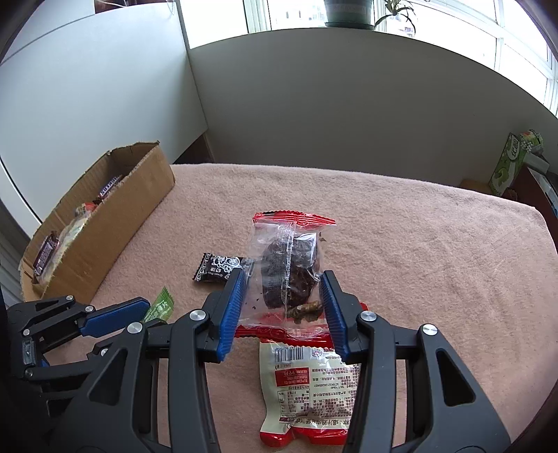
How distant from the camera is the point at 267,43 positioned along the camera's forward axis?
17.60 inches

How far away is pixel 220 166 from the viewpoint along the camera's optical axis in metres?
0.273

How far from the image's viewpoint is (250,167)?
0.857ft

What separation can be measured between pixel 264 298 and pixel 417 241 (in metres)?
0.151

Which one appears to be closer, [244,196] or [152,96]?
[244,196]

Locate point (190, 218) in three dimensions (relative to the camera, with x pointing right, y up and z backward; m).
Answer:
(-0.096, 0.001, -0.217)

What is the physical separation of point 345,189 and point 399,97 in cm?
48.4

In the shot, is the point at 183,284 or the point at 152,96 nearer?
the point at 183,284

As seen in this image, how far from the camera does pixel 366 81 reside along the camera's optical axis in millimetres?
466

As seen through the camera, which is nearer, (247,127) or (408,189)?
(408,189)

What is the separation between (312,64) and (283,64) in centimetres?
8.3

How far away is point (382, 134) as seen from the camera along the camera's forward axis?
0.572 metres

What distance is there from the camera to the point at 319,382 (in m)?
0.097

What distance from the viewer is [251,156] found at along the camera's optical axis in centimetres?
76.0

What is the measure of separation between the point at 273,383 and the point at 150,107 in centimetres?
61.8

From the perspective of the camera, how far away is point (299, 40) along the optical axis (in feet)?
1.399

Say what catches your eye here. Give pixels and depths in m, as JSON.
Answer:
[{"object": "dark pastry", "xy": [289, 268], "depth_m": 0.094}, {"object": "flat white-and-red printed snack pouch", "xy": [307, 376], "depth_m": 0.101}]

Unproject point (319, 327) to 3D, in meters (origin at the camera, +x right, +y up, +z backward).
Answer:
(0.020, -0.054, -0.097)
